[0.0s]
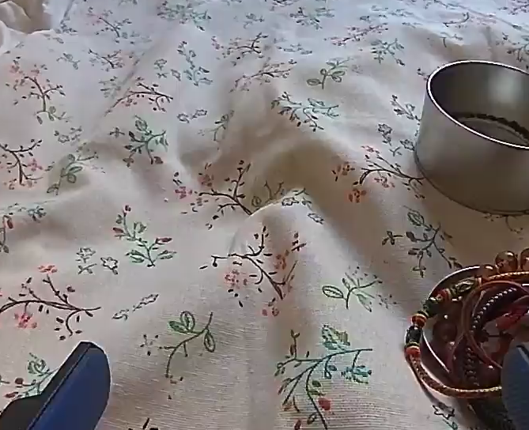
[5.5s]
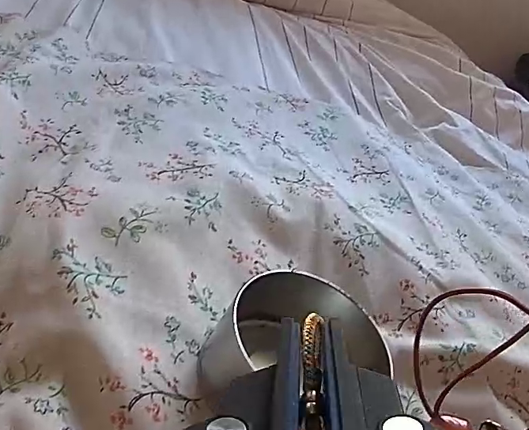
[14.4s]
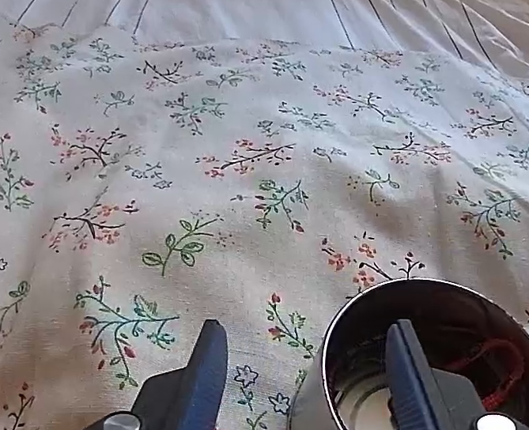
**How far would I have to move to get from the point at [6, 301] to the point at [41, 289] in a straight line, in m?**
0.028 meters

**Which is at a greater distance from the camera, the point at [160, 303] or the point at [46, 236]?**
The point at [46, 236]

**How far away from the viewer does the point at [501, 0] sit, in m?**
0.635 meters

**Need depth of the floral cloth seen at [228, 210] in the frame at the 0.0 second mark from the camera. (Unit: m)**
0.304 meters

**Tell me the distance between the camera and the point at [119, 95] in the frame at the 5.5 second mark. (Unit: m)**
0.452 meters

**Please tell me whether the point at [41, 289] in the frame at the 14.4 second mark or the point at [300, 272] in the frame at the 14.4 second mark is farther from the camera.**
The point at [300, 272] in the frame at the 14.4 second mark

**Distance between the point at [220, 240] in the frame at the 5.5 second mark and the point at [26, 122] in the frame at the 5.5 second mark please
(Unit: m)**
0.196 meters

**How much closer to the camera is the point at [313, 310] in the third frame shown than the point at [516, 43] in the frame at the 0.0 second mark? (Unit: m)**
0.137 meters

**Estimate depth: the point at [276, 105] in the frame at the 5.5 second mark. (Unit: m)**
0.571 meters

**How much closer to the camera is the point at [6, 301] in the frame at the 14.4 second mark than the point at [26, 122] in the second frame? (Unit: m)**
0.152 meters

